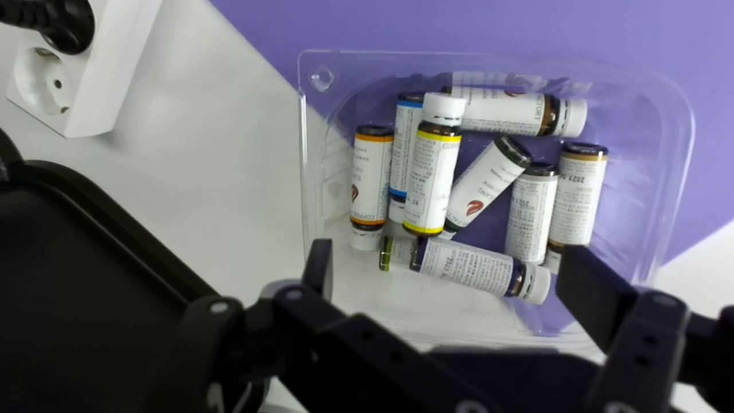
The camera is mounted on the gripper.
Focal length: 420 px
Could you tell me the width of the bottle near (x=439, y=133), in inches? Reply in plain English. Measured across, the bottle near (x=439, y=133) comes to 0.9 inches.
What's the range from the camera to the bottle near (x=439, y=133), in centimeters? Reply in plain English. The distance between the lens and the bottle near (x=439, y=133) is 20.9 centimeters.
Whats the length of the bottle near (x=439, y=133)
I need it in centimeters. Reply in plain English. Taking its longest dimension, the bottle near (x=439, y=133) measures about 7.8 centimeters.
